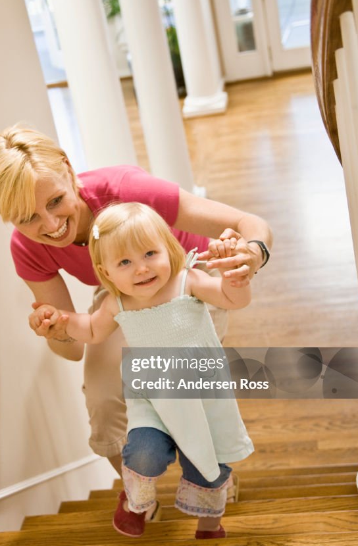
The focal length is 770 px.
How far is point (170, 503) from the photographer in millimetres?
2789

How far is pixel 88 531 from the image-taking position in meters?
2.35

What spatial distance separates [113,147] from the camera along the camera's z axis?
14.3 feet

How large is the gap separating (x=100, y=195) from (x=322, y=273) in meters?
2.87

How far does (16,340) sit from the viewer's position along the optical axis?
2671 millimetres

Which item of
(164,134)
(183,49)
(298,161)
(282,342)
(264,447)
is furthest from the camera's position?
(183,49)

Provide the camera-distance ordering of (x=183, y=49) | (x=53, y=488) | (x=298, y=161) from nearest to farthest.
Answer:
(x=53, y=488), (x=298, y=161), (x=183, y=49)

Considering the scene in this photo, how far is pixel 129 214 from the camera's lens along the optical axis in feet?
6.09

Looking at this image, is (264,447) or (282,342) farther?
(282,342)

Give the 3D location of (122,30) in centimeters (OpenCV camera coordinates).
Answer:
(-66, -285, 900)

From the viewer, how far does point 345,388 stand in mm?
1803

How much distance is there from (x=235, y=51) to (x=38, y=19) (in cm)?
264

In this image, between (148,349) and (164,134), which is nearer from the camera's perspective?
(148,349)

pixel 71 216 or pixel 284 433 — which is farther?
pixel 284 433

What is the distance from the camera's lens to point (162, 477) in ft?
11.0

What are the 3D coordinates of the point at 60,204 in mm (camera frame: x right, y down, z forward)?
(-319, -185, 2059)

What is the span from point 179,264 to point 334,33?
2.39ft

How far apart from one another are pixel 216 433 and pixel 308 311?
8.39 feet

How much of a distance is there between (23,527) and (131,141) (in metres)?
2.48

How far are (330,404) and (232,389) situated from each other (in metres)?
1.91

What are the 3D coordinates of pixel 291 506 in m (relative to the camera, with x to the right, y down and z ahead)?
(0.34, 0.71, 2.36)

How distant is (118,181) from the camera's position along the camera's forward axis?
2246 mm

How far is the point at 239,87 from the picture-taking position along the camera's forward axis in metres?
8.94
